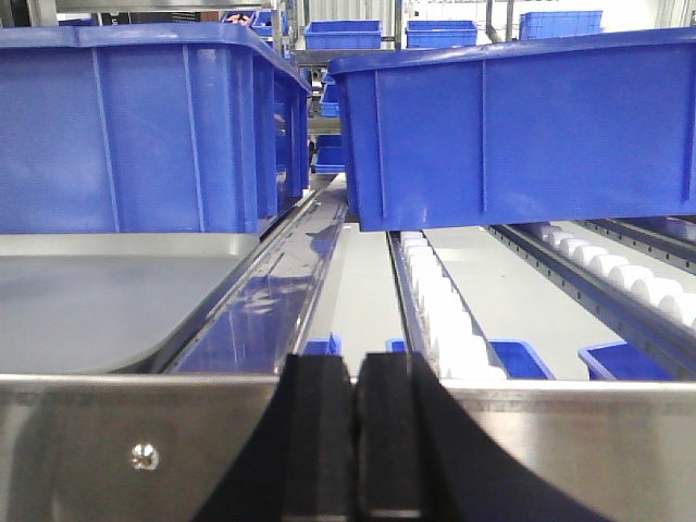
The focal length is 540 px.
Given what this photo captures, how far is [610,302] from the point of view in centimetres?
36.1

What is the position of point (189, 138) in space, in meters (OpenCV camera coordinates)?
(-0.120, -0.080, 0.412)

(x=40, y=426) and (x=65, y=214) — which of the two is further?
(x=65, y=214)

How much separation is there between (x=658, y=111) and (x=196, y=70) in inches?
16.18

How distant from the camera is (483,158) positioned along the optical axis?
1.698 ft

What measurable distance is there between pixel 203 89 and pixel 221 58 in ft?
0.09

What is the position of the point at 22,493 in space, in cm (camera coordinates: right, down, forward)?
(-10.5, 8.1, 17.4)

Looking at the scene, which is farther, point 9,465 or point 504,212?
point 504,212

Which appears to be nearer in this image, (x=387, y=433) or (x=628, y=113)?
(x=387, y=433)

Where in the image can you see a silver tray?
[99,299]

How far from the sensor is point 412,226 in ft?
1.78

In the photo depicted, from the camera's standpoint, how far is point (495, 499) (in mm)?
66

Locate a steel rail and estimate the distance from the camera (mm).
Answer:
(132, 440), 171 mm

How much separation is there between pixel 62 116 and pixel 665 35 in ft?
1.66

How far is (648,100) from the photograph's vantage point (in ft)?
1.63

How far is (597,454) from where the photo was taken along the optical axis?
163 mm

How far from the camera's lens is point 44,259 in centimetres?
40.4

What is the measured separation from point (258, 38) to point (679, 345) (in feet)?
1.18

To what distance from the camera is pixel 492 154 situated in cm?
51.9
